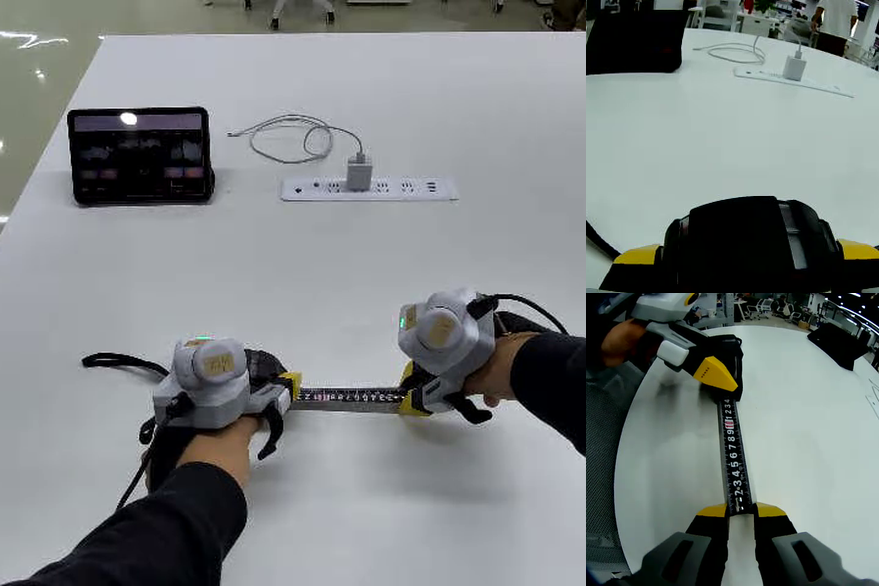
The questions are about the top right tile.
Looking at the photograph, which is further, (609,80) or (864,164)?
(609,80)

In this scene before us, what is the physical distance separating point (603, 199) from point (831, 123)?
32.9cm

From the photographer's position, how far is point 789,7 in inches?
199.97

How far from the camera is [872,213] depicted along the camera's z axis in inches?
6.91

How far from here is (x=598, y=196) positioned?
6.13 inches

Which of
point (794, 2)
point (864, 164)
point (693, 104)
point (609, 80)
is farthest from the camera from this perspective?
point (794, 2)

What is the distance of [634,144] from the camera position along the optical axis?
21.4 cm

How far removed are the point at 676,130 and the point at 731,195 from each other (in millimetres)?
108

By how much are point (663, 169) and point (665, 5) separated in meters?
5.982

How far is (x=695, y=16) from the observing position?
2.776 metres

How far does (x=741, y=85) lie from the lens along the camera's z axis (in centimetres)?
37.0

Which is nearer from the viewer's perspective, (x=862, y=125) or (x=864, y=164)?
(x=864, y=164)

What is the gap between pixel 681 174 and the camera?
193 millimetres

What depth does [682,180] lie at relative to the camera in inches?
7.31

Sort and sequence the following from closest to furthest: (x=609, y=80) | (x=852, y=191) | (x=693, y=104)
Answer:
(x=852, y=191), (x=693, y=104), (x=609, y=80)

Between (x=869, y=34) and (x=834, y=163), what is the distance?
6.562m

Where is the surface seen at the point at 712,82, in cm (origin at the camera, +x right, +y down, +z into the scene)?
(-3.7, -11.4, 36.1)

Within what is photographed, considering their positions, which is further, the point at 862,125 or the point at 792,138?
the point at 862,125

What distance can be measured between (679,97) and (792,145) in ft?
0.590

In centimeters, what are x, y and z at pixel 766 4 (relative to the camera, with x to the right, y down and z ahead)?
(54.6, -257.4, 309.9)

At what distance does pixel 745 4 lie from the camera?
331.5cm

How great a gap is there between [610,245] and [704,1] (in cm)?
324.4

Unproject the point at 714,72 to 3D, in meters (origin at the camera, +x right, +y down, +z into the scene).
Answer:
(-0.038, -0.148, 0.404)
